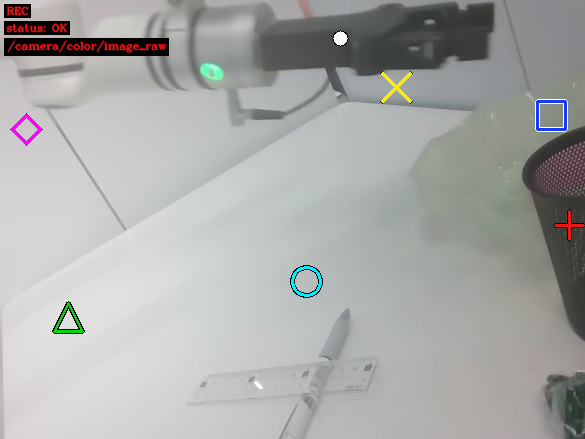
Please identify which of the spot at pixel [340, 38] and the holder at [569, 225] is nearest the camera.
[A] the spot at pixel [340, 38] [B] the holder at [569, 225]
[B]
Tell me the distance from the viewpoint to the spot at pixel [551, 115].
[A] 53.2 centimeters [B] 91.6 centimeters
[A]
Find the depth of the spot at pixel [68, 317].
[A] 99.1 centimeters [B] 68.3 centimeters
[B]
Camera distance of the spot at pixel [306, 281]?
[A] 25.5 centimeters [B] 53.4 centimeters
[B]
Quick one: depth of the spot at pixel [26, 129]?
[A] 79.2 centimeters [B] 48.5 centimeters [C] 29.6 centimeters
[A]
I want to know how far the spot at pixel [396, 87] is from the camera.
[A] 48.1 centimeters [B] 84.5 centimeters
[B]
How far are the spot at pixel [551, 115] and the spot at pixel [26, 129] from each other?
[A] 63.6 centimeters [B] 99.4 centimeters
[A]
